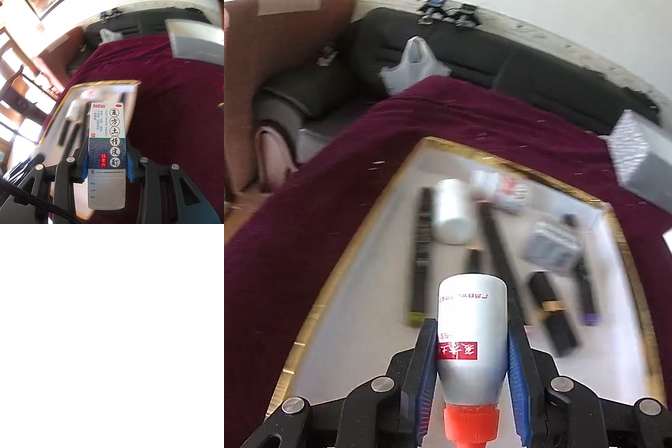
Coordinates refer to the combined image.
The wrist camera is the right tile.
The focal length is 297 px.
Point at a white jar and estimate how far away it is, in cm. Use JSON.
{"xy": [452, 211], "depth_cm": 23.3}
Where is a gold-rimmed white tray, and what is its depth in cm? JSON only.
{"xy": [352, 274], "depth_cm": 17.3}
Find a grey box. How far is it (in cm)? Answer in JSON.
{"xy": [666, 168], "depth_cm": 42.6}
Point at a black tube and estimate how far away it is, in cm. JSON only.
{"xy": [553, 313], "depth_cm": 21.5}
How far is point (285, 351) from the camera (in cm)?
14.3
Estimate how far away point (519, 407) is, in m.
0.075
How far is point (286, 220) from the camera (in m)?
0.205
